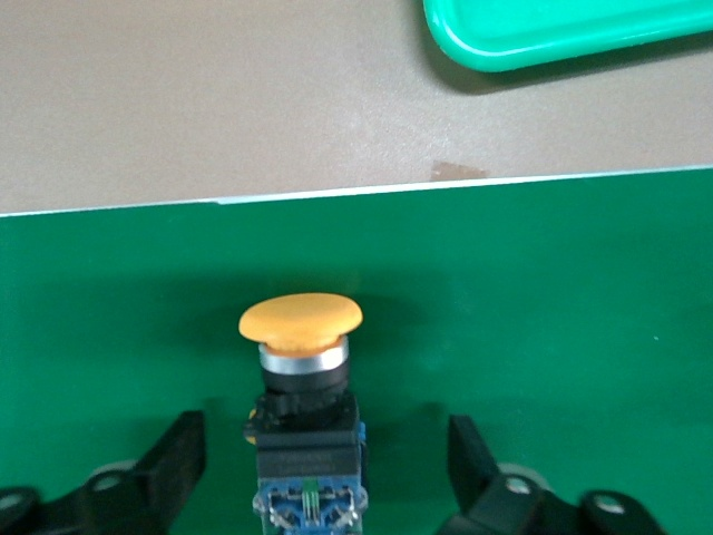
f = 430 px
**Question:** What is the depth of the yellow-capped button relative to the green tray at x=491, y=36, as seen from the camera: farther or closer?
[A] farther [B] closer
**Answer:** [B] closer

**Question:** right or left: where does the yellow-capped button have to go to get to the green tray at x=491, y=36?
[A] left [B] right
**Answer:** [B] right

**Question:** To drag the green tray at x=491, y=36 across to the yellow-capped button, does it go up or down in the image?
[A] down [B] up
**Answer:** [A] down

